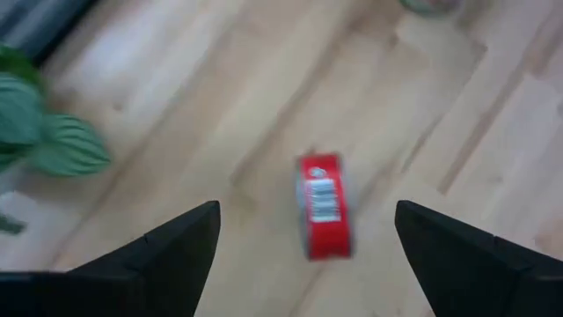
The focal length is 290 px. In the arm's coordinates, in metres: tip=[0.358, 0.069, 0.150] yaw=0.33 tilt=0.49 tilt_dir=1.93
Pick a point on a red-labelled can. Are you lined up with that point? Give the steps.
Red-labelled can: pixel (325, 205)
Spot straight below the gripper: (301, 207)
Error right in the image ~ 0.015 m
Error up in the image ~ 0.001 m
Image right, in the arm's axes = (cos(yaw), sin(yaw)) = (cos(0.33), sin(0.33)) = (0.946, 0.324)
Image up, in the arm's axes = (-sin(yaw), cos(yaw)) = (-0.324, 0.946)
Move = error right * image right + error up * image up = 0.015 * (0.946, 0.324) + 0.001 * (-0.324, 0.946) = (0.014, 0.006) m
Goal = tip + move = (0.358, 0.069) + (0.014, 0.006) = (0.372, 0.075) m
Distance to move = sqrt(0.014**2 + 0.006**2) = 0.015 m
Lined up (within 0.02 m)? 0.015 < 0.02, so yes
